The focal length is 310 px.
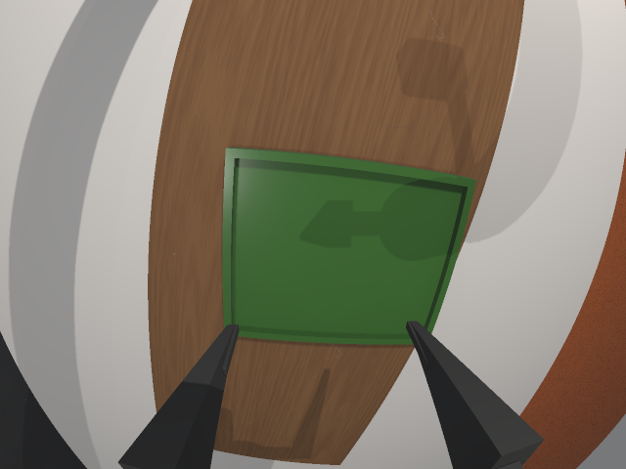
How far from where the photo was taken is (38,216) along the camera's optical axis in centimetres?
21.9

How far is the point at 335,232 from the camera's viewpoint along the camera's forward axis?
23.6 cm

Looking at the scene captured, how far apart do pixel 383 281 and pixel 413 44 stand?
0.192 metres

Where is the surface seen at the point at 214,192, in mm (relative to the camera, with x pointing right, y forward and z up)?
(-74, 223, 31)

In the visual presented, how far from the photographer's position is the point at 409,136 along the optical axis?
0.216 metres

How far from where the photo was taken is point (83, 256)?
0.236 metres

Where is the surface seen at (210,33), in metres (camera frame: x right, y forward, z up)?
(-0.073, 0.182, 0.145)

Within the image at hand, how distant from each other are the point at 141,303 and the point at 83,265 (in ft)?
0.231

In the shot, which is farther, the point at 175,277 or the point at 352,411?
the point at 352,411

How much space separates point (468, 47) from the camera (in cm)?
19.2

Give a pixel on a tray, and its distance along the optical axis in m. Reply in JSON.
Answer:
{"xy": [336, 246], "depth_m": 0.240}

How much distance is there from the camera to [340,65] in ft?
0.644

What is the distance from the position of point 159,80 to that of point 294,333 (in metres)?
0.236

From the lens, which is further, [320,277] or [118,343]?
[118,343]

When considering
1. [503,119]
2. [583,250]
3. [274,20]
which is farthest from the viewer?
[583,250]

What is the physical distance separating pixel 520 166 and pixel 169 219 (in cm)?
30.4

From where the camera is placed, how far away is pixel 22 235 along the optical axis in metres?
0.224

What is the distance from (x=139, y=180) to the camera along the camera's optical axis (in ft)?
0.711
